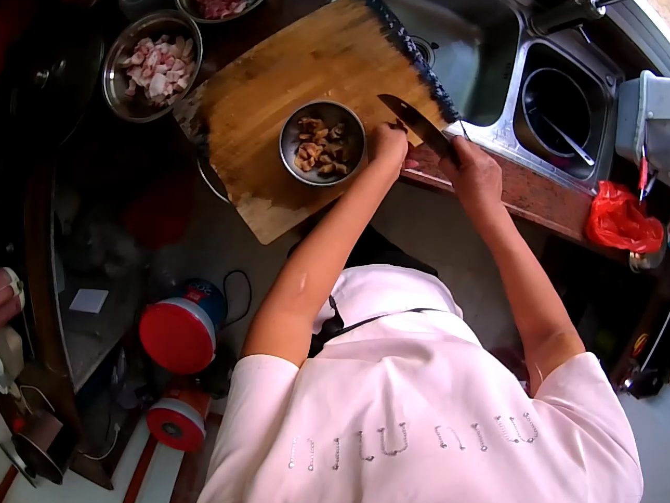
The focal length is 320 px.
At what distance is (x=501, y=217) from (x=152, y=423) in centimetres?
166.3

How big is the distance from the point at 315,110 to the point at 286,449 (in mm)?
472

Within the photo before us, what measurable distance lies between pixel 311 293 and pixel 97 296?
1.337 metres

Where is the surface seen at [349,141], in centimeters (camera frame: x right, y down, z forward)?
(2.2, -17.7, 49.6)

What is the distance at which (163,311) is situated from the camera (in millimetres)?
1095

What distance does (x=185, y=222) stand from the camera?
125.1 cm

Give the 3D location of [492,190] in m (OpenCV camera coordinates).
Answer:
(0.225, -0.087, 0.416)

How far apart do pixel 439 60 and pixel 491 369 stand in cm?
76.8

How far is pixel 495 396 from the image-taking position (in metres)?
0.213

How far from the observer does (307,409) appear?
22.2cm

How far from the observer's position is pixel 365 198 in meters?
0.385

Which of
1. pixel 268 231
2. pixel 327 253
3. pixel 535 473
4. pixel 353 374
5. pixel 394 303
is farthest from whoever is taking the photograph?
pixel 268 231

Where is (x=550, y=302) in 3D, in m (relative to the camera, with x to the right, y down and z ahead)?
(0.288, 0.071, 0.358)

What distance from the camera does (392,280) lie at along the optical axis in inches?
17.90

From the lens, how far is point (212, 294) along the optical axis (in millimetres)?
1359

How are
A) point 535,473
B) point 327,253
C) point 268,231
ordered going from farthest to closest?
point 268,231, point 327,253, point 535,473

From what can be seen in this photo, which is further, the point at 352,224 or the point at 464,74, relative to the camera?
the point at 464,74

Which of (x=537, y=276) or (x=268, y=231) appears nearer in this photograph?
(x=537, y=276)

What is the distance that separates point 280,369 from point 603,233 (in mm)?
816

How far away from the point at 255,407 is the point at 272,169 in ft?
1.332

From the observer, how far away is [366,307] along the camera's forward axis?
15.61 inches

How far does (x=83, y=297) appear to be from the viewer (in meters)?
1.109

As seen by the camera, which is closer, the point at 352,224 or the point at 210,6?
the point at 352,224
